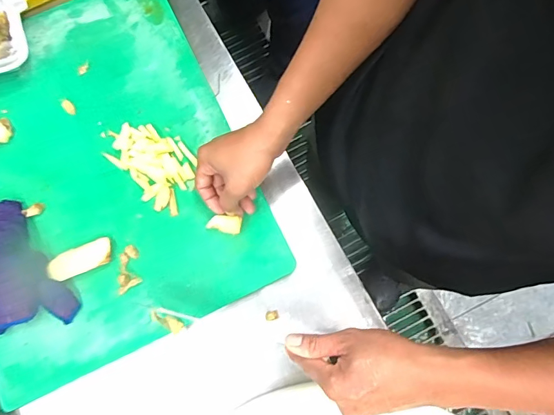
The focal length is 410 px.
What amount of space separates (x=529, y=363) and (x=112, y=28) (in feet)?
1.856

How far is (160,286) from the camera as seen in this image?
0.454 metres

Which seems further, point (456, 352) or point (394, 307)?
point (394, 307)

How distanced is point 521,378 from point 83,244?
1.417 feet

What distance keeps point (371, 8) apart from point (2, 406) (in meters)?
0.526

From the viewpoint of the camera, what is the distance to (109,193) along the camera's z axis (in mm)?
478

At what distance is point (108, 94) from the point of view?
19.92 inches

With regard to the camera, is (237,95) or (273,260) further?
(237,95)

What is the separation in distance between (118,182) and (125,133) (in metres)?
0.059

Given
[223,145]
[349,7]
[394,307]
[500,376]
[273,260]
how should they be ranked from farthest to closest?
[394,307], [273,260], [223,145], [349,7], [500,376]

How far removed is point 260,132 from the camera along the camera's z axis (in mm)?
395

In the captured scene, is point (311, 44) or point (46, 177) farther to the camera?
point (46, 177)

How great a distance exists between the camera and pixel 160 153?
474mm

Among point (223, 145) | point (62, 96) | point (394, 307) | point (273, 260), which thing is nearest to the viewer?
point (223, 145)

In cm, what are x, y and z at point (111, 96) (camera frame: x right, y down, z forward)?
(-20.3, -13.5, 50.5)

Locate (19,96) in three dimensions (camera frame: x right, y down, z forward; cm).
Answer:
(-31.6, -13.6, 50.6)

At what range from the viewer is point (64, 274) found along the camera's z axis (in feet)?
1.472

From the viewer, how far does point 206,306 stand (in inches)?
17.57

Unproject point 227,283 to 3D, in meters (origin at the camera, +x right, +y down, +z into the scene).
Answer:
(-0.054, 0.083, 0.449)

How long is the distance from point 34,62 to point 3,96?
0.057m

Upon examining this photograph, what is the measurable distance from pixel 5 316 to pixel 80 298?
7.3cm

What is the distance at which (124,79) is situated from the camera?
509 mm

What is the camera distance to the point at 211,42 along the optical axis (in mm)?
538
